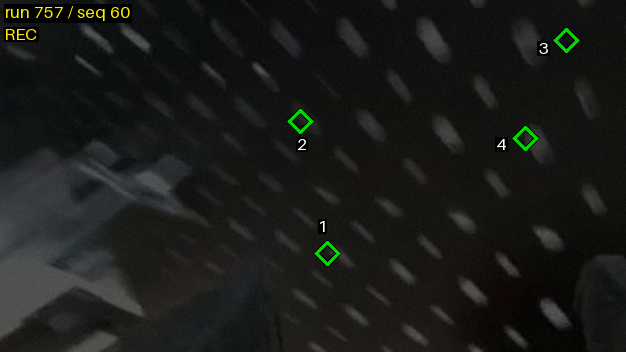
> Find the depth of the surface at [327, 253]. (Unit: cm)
Approximately 23.8 cm
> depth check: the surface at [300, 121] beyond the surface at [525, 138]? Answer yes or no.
Yes
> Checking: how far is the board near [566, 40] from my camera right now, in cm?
Approximately 14.5 cm
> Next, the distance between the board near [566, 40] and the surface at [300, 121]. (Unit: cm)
Approximately 9.3 cm
